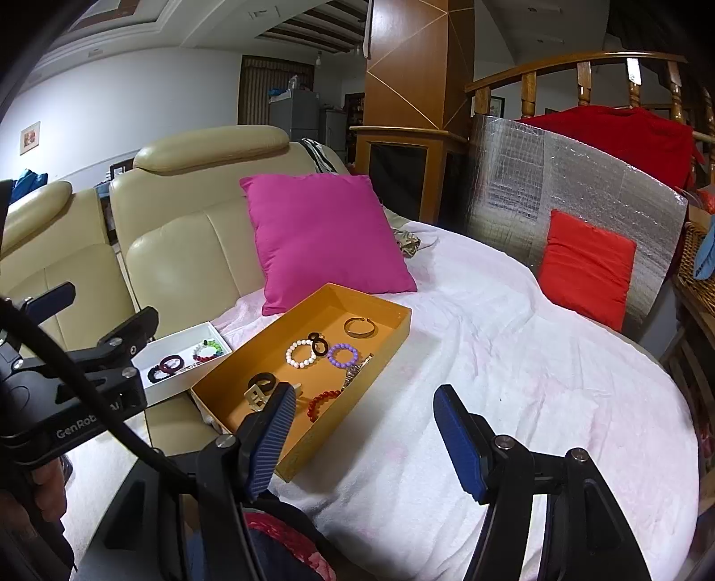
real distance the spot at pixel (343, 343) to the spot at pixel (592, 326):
73.9 cm
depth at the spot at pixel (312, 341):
49.9 cm
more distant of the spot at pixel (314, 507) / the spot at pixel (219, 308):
The spot at pixel (219, 308)
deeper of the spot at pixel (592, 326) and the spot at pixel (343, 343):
The spot at pixel (592, 326)
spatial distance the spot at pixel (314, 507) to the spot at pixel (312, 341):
29.3 cm
